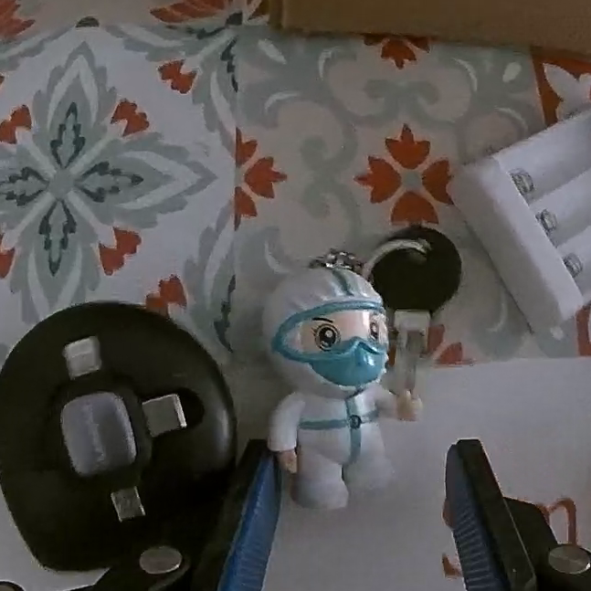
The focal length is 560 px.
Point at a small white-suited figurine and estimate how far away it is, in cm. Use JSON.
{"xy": [323, 321], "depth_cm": 11.0}
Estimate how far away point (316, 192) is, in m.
0.142
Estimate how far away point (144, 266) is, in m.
0.130
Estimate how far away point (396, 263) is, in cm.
13.7
